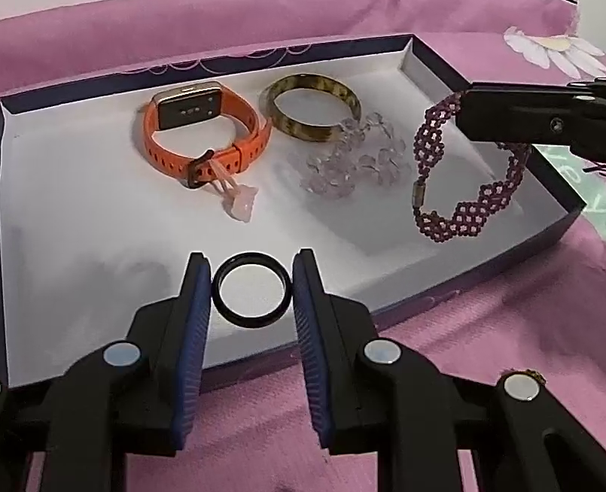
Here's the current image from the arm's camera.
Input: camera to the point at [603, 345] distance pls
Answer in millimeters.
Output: 213
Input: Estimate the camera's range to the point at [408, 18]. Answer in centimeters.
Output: 38.9
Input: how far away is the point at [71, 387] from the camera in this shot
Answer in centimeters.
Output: 7.1
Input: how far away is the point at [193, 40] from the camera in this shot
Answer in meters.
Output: 0.315
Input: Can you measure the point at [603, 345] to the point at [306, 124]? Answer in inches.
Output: 8.8
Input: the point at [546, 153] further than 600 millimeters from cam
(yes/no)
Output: No.
